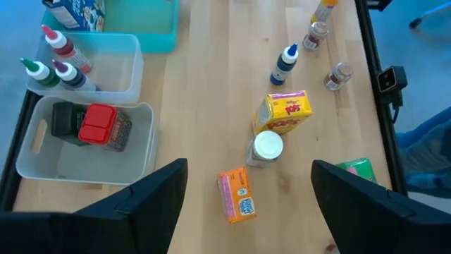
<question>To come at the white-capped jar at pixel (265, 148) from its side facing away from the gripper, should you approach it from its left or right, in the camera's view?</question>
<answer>right</answer>
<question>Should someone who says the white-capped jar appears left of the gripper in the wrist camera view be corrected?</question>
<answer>yes</answer>
